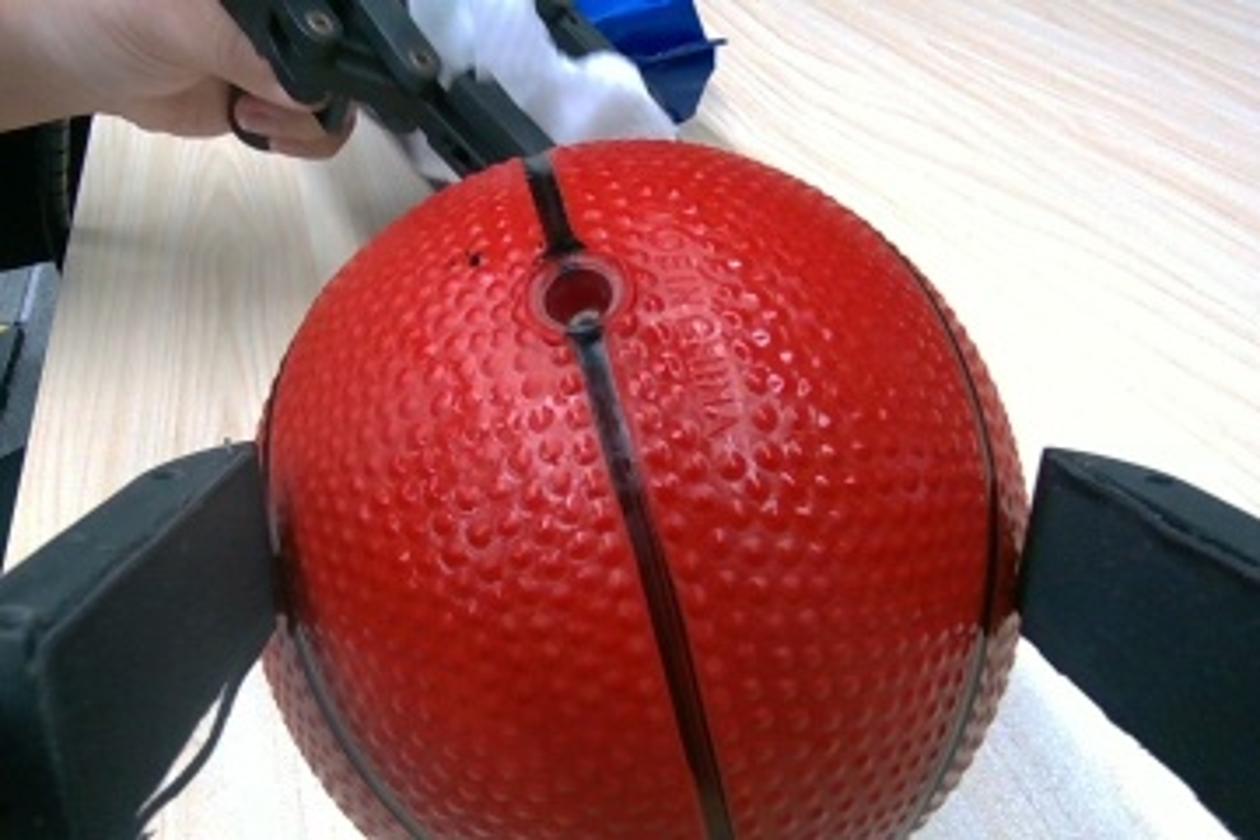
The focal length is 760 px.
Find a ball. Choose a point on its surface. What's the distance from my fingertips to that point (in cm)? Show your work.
Where the fingertips would meet: at (633, 464), depth: about 11.2 cm
Ball: at (642, 474), depth: about 7.0 cm
Forward = object depth - fingertip depth = 7.0 - 11.2 = -4.2 cm
Right of the fingertips: about -0.2 cm
Down from the fingertips: about -0.2 cm
Straight-line distance = sqrt(forward^2 + right^2 + down^2) = sqrt((-4.2)^2 + (-0.2)^2 + (-0.2)^2) = 4.2 cm
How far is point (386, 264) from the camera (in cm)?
8.7
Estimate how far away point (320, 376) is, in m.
0.085
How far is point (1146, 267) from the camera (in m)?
0.253
